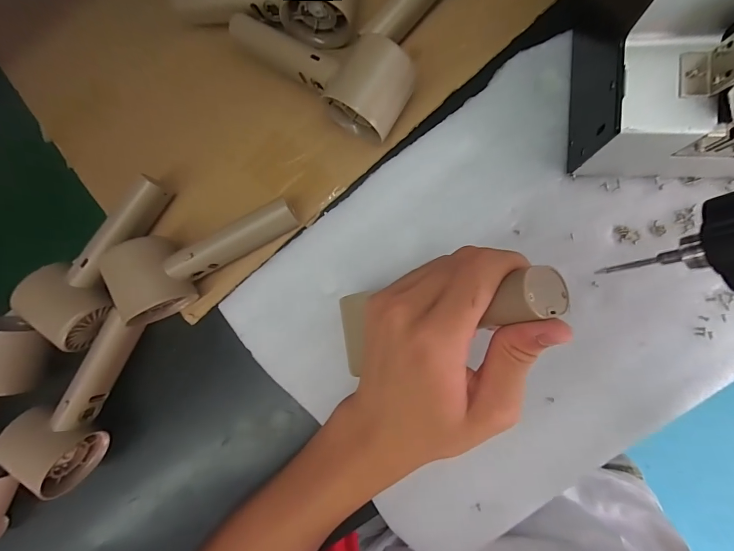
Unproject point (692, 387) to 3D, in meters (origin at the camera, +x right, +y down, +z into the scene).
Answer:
(0.232, 0.079, 0.264)

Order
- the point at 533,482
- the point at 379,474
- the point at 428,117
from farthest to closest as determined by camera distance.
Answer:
the point at 428,117
the point at 533,482
the point at 379,474

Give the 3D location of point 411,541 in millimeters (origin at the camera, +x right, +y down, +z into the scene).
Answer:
(34, 202, 282)

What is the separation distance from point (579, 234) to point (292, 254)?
226mm

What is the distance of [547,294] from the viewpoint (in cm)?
16.3

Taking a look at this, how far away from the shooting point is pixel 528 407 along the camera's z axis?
0.279 metres

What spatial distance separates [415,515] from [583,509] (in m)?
0.184

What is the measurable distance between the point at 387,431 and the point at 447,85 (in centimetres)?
26.8

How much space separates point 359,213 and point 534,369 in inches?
7.22

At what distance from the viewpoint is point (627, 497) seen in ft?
1.222

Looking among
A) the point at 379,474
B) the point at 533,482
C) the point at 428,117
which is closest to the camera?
the point at 379,474

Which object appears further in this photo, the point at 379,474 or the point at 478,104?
the point at 478,104

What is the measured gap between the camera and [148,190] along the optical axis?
29.7cm

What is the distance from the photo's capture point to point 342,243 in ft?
1.003

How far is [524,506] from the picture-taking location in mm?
271

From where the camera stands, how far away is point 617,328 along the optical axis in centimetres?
27.4

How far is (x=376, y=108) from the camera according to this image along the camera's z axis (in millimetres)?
266

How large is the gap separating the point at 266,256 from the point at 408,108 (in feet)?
0.571

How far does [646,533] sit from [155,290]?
498mm

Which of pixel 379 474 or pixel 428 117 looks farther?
pixel 428 117

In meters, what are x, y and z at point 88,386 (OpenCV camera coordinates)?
(-0.230, 0.090, 0.302)

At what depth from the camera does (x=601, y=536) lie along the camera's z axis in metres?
0.330

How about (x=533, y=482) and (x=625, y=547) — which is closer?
(x=533, y=482)
